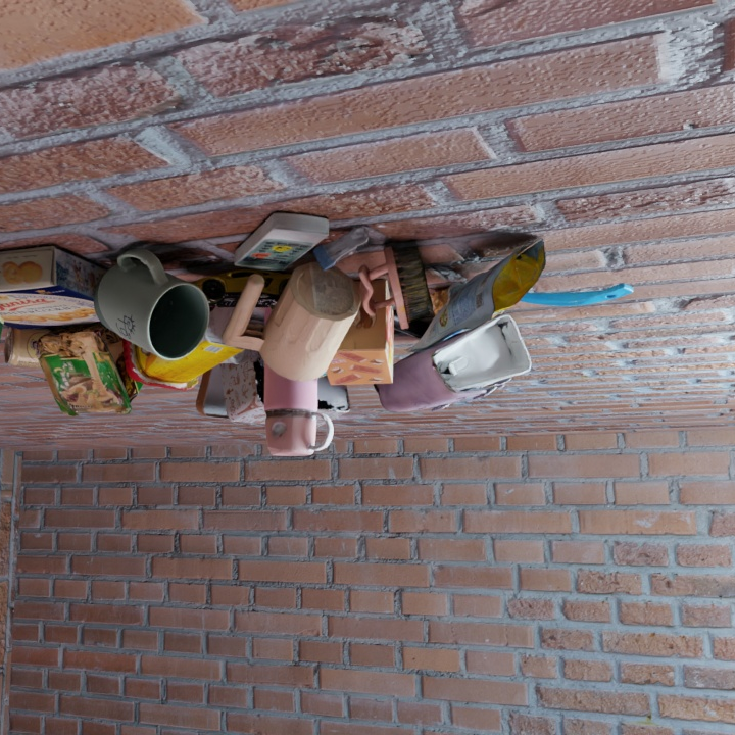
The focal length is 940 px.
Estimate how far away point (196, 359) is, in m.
1.083
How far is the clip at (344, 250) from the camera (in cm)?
89.3
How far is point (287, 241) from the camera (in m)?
0.901
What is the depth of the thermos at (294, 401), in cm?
113.6
